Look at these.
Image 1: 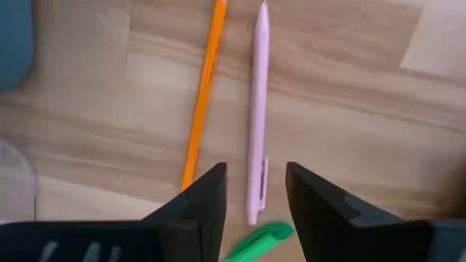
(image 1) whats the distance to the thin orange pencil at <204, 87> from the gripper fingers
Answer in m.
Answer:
0.073 meters
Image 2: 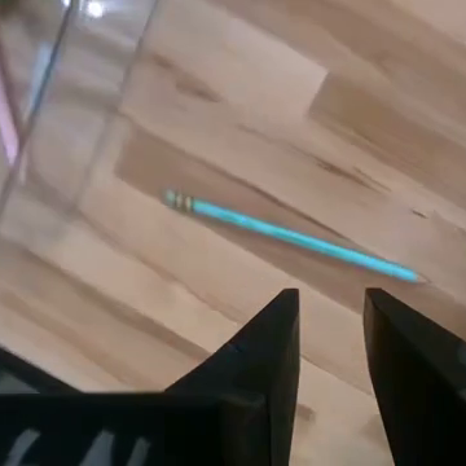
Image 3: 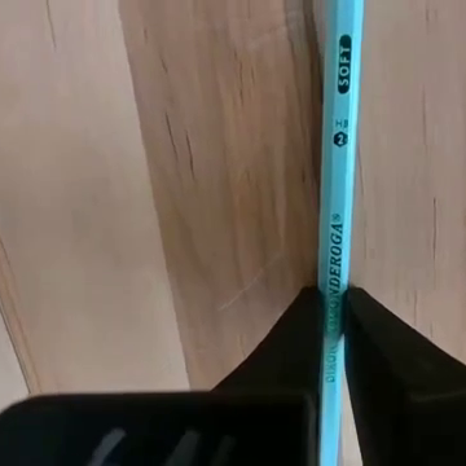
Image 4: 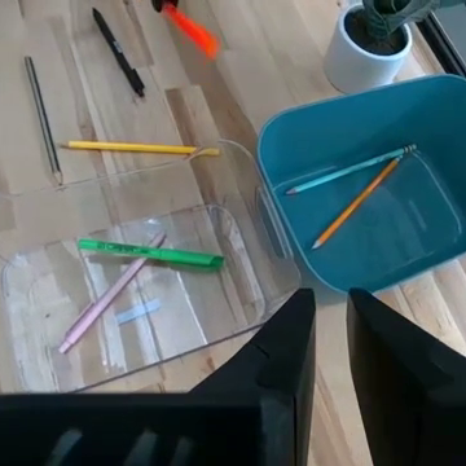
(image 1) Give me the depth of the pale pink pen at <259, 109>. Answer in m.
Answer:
0.157 meters
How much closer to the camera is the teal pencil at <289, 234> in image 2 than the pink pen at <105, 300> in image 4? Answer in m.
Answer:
0.106 meters
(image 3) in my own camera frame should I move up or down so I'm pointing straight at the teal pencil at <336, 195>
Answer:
up
